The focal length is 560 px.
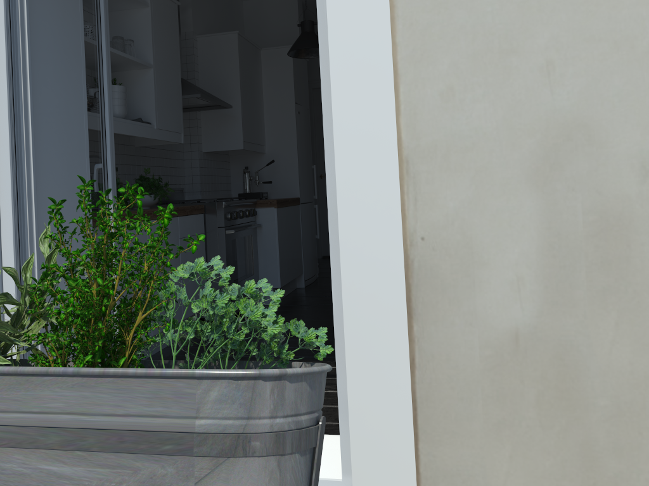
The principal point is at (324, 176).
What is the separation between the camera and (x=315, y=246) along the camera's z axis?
232 inches

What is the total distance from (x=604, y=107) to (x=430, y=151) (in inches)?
16.7

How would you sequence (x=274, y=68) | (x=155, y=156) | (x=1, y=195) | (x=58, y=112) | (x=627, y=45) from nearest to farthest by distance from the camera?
(x=627, y=45) < (x=1, y=195) < (x=155, y=156) < (x=274, y=68) < (x=58, y=112)

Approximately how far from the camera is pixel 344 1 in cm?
156

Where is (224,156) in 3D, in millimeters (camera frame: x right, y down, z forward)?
(-978, -194, 5432)

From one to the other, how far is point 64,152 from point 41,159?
70cm

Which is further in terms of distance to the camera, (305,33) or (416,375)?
(305,33)

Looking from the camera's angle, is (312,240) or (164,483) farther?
(312,240)

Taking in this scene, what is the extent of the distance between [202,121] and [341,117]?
11.8 ft

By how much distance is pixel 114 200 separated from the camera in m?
2.50

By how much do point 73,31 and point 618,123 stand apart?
11.4 meters

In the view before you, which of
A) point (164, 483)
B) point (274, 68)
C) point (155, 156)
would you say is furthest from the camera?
point (274, 68)

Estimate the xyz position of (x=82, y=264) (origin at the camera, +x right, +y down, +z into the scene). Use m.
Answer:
(-0.25, 0.09, 0.58)

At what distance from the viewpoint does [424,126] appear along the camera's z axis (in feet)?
4.67

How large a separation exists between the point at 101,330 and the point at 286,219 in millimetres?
4385

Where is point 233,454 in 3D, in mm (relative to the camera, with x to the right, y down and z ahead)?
(-78, 239, 479)

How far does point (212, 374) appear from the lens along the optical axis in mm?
488

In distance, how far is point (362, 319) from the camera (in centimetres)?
154

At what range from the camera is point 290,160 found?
5.45 meters

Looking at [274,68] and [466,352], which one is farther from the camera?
[274,68]

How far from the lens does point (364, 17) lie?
5.09 feet

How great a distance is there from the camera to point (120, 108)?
10.9ft

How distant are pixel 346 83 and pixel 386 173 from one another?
28 centimetres
